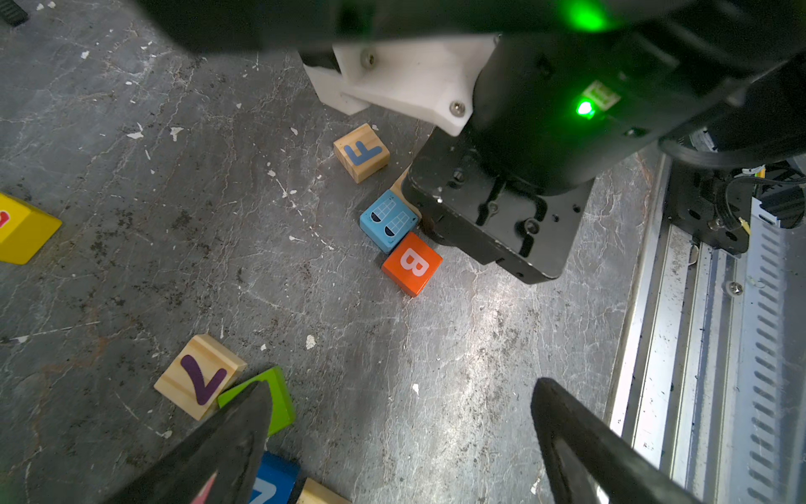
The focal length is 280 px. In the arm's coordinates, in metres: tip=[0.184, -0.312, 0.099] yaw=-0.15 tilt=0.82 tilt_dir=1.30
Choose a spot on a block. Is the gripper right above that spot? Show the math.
Block: pixel (205, 366)
Going straight down, the gripper lands at: (383, 375)
Error right in the image ≈ -0.097 m
Error up in the image ≈ 0.007 m
Image right, in the arm's axes = (cos(yaw), sin(yaw)) = (cos(-0.15), sin(-0.15)) = (0.989, -0.149)
Image up, in the arm's axes = (-sin(yaw), cos(yaw)) = (0.149, 0.989)
Move = error right × image right + error up × image up = -0.097 × (0.989, -0.149) + 0.007 × (0.149, 0.989) = (-0.095, 0.021) m
Target = tip + move = (0.184, -0.312) + (-0.095, 0.021) = (0.089, -0.291) m
Length of the move = √((-0.095)² + 0.021²) = 0.097 m
Lined up (within 0.02 m)? 0.097 ≥ 0.02, so no
